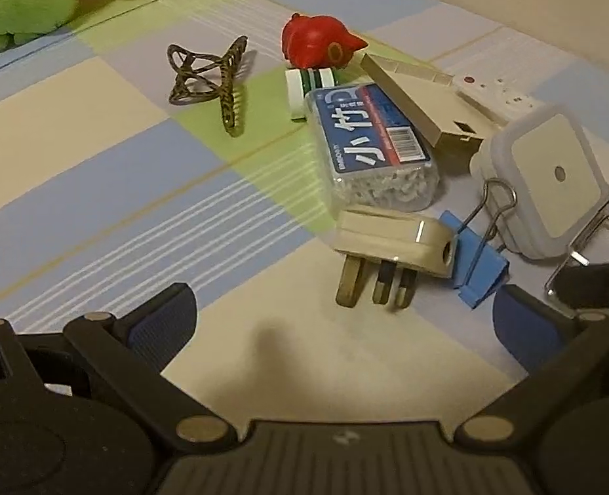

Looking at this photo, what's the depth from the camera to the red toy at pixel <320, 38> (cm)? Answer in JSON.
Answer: {"result_cm": 30.5}
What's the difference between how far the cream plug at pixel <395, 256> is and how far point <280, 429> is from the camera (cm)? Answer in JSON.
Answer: {"result_cm": 12.1}
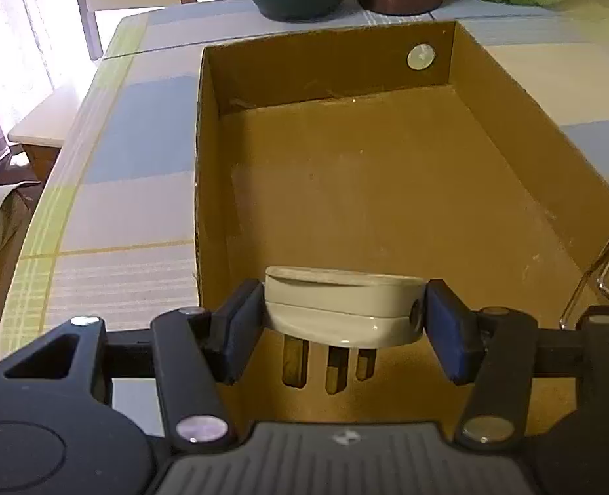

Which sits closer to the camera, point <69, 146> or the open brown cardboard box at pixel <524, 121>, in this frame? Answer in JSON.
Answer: {"result": "open brown cardboard box at pixel <524, 121>"}
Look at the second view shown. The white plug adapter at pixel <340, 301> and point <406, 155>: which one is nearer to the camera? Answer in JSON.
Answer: {"result": "white plug adapter at pixel <340, 301>"}
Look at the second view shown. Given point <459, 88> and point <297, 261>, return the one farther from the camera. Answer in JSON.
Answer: {"result": "point <459, 88>"}
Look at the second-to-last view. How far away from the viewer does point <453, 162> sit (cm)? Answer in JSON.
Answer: {"result_cm": 27.2}
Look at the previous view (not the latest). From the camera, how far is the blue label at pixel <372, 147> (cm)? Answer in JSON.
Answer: {"result_cm": 23.9}
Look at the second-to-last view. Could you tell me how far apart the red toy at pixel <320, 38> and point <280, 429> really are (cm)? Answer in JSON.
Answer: {"result_cm": 29.1}
